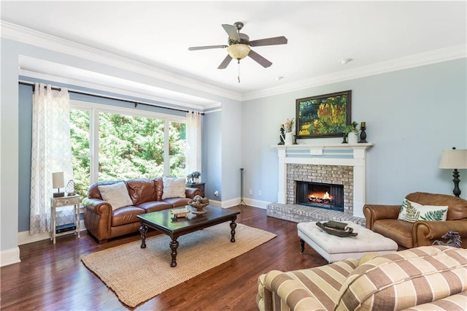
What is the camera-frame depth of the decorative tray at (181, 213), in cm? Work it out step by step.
Edges: (170, 213), (189, 211)
Physical span across the view ~ 27.0 cm
Span in the image = sqrt((189 - 170)**2 + (213 - 211)**2) = 19 px
Focal length ~ 220 px
Depth = focal length * physical span / span in the image = 220 * 27.0 / 19 = 312.6 cm
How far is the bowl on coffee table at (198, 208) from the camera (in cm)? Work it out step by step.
Edges: (188, 204), (209, 204)
Physical span across the view ~ 30.8 cm
Span in the image = 209 - 188 = 21 px
Depth = focal length * physical span / span in the image = 220 * 30.8 / 21 = 322.7 cm
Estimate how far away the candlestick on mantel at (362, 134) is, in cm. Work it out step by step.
Edges: (363, 122), (362, 143)
Physical span across the view ~ 37.7 cm
Span in the image = sqrt((363 - 362)**2 + (143 - 122)**2) = 21 px
Depth = focal length * physical span / span in the image = 220 * 37.7 / 21 = 395.0 cm
